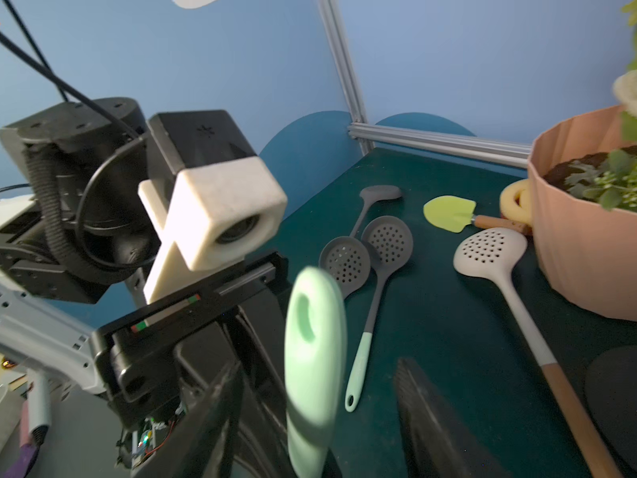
camera depth of the spot at (x=315, y=166): 32.6 inches
camera depth of the spot at (x=617, y=111): 13.2 inches
camera depth of the spot at (x=94, y=156): 6.0 inches
